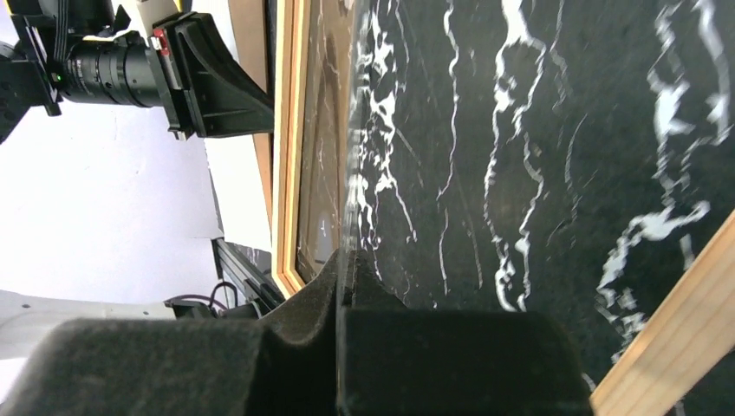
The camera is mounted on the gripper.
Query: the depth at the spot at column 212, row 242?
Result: 33.7 inches
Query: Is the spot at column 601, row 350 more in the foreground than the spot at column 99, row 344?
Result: no
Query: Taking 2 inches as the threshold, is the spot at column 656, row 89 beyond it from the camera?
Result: yes
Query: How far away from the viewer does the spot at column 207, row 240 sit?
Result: 33.4 inches
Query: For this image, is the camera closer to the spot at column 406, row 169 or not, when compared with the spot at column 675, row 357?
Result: no
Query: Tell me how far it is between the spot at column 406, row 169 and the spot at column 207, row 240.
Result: 28.6 inches
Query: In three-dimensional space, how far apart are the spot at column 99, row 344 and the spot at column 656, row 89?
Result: 6.3 inches
